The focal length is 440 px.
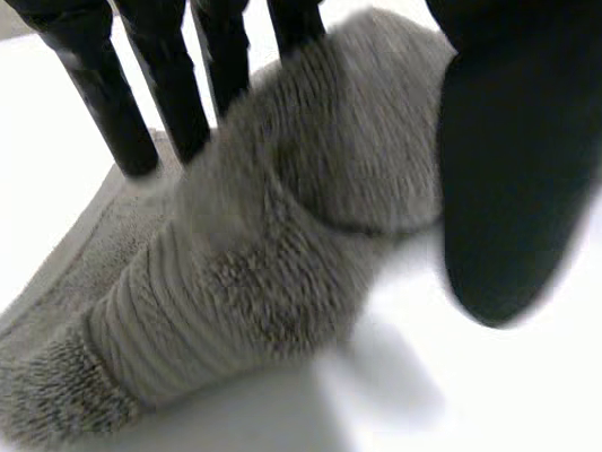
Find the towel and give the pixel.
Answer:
[277, 222]

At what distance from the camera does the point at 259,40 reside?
1.835 ft

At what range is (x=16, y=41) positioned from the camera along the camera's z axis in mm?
619

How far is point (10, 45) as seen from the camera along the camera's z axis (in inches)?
23.61

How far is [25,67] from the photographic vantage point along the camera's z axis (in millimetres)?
525
